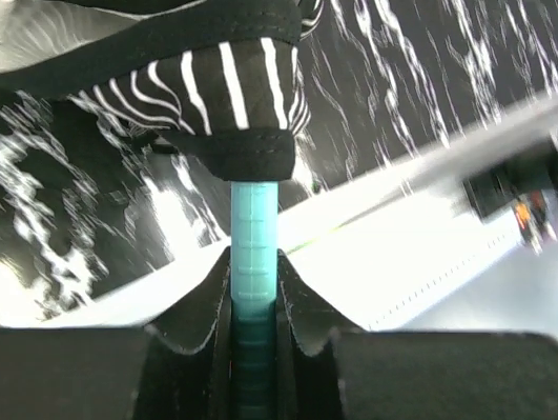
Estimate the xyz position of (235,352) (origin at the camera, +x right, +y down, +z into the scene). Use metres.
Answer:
(-0.012, 0.039, 0.113)

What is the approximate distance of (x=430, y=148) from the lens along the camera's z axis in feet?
1.776

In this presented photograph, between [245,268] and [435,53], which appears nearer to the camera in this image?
[245,268]

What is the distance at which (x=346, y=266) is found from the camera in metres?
0.472

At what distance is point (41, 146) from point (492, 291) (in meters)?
0.570

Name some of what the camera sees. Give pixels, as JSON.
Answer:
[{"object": "blue-green hanger", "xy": [256, 226]}]

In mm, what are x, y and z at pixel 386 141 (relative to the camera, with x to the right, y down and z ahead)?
(132, -85, 509)

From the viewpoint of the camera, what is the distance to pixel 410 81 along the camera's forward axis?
0.534m

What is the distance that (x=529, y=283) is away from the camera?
60.2 cm

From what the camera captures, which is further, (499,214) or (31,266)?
(499,214)

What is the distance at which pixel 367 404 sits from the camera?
4.0 centimetres

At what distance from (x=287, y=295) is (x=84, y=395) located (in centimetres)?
6.6

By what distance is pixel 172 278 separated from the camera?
0.389 m

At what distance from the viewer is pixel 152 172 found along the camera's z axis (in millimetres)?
386

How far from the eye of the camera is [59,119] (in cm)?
35.3

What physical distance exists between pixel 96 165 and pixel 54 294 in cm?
11.7

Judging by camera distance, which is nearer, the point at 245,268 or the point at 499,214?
the point at 245,268

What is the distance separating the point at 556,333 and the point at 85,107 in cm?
39.8
